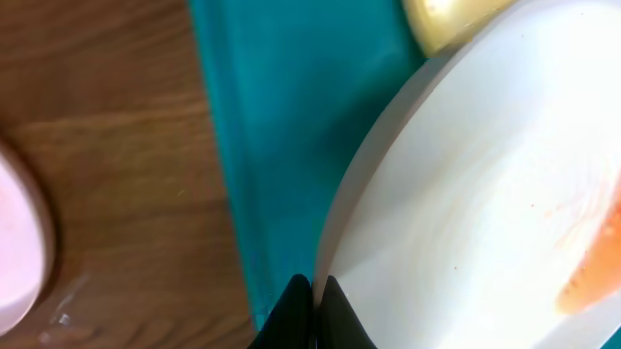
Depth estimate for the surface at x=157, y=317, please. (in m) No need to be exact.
It's 0.25 meters away.
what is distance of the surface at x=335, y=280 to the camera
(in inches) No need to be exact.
Roughly 4 inches from the viewpoint.
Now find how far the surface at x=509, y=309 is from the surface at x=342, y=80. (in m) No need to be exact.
Around 0.14 meters.
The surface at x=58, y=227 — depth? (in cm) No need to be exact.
The depth is 24 centimeters.
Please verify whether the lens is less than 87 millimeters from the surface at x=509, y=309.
nope
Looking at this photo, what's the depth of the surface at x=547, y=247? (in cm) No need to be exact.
Depth: 11 centimeters.
